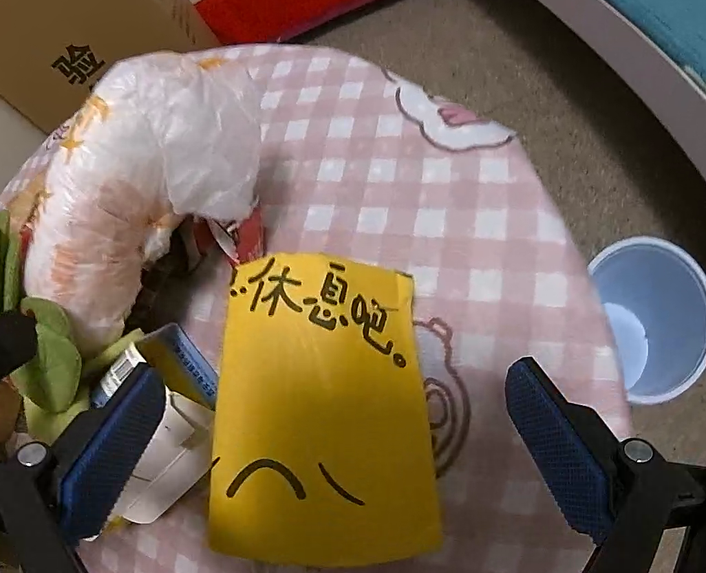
the surface at (401, 238) z-depth: 16.7 cm.
farther from camera (the surface at (5, 277) vs the surface at (103, 512)): The surface at (5, 277).
camera depth of the surface at (530, 188): 15.3 cm.
the surface at (254, 347) camera range: 11.7 cm.
